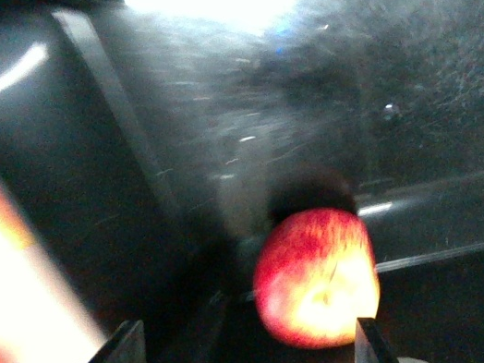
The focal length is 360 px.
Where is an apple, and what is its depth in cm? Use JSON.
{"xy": [315, 279], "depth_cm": 19.3}
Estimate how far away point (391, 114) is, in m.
0.206
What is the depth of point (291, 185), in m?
0.229
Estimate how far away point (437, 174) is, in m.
0.222
